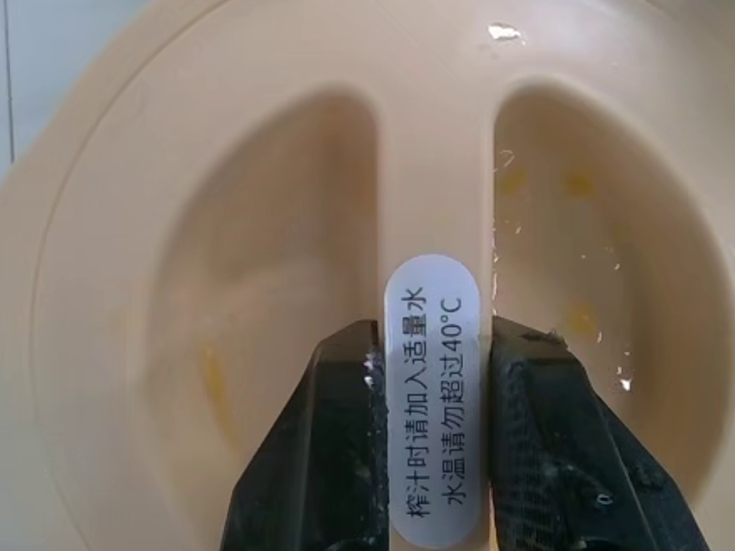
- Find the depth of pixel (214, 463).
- About 11.0 centimeters
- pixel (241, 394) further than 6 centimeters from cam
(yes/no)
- Yes
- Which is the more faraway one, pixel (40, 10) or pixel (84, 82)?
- Pixel (40, 10)
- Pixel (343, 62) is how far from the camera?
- About 10.2 centimeters
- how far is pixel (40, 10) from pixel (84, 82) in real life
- About 36.9 centimeters
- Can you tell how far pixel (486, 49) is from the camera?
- About 10.3 centimeters
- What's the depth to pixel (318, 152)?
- About 10.7 centimeters
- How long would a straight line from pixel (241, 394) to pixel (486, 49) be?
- About 7.1 centimeters
